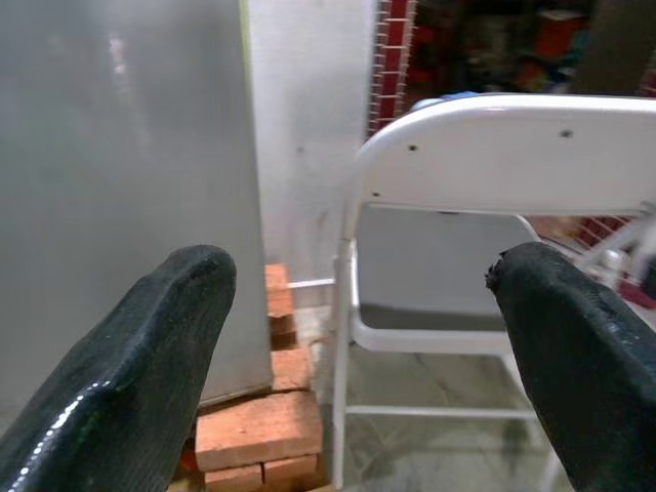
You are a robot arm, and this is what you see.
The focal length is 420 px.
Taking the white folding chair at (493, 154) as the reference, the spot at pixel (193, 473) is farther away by 36.6 cm.
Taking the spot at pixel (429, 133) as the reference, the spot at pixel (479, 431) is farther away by 49.3 cm.
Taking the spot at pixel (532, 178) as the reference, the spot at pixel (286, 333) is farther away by 43.4 cm.
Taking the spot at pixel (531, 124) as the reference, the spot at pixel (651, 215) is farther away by 14.4 cm.
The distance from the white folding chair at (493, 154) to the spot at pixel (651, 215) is 28.6 cm.
